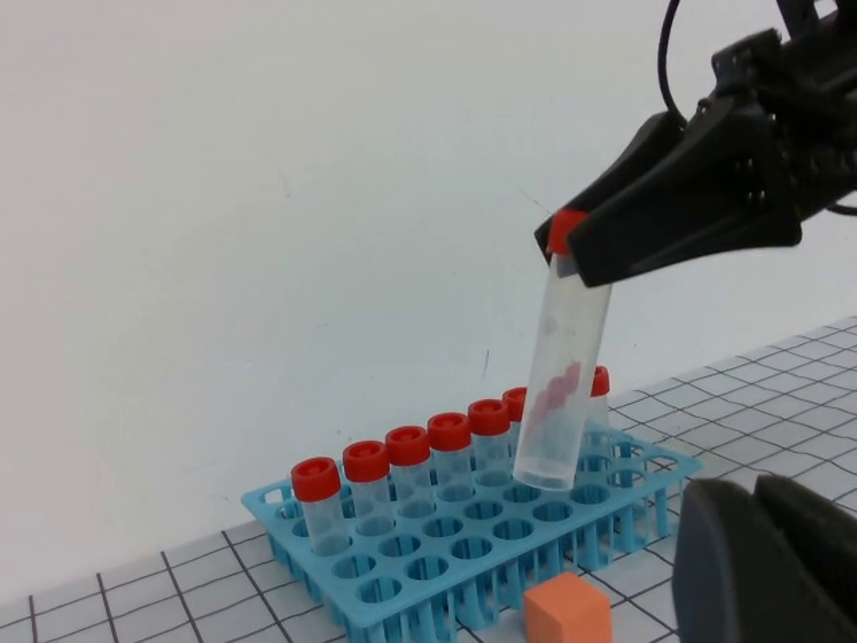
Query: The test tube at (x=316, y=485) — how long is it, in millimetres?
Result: 62
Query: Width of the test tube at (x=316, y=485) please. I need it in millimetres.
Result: 24
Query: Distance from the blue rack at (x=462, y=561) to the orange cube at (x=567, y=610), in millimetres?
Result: 68
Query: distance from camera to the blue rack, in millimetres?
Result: 493
